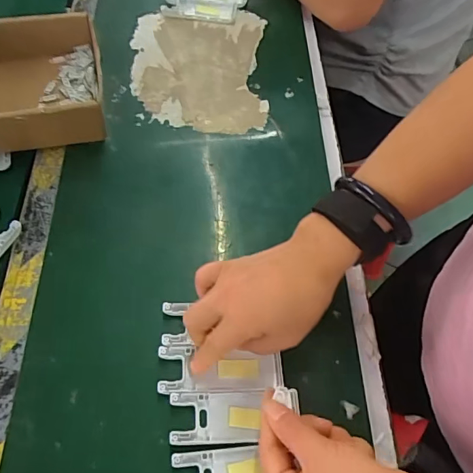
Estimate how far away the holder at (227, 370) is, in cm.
38.3
